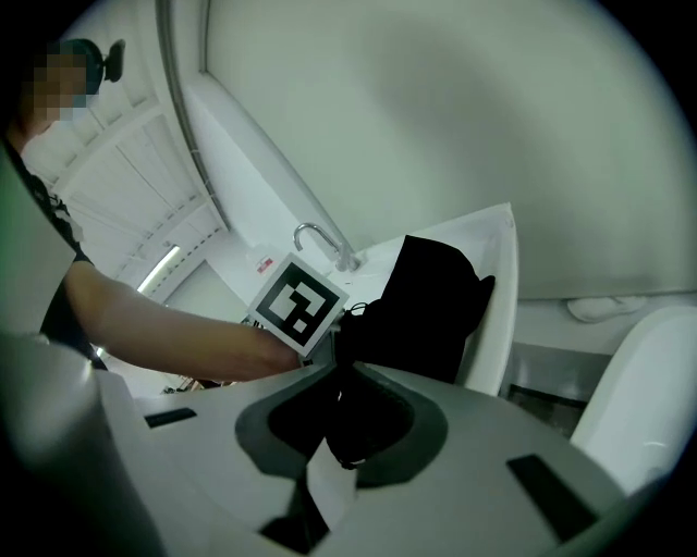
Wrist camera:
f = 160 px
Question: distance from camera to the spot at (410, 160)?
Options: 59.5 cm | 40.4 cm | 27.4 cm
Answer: 40.4 cm

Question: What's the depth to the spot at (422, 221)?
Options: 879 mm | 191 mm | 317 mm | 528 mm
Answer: 528 mm

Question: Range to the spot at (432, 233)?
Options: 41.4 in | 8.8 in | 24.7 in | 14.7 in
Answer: 14.7 in

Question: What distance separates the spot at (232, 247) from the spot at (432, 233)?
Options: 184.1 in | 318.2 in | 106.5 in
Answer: 184.1 in

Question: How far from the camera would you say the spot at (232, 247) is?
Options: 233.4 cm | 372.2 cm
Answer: 372.2 cm

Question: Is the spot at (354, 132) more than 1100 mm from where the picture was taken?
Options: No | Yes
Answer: No

